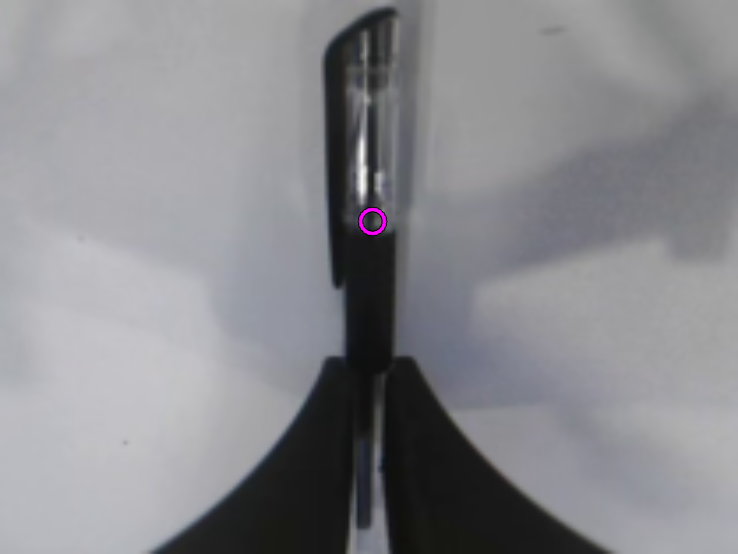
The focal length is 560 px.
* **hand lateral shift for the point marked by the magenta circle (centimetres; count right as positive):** 0.1
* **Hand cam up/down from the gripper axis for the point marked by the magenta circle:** up
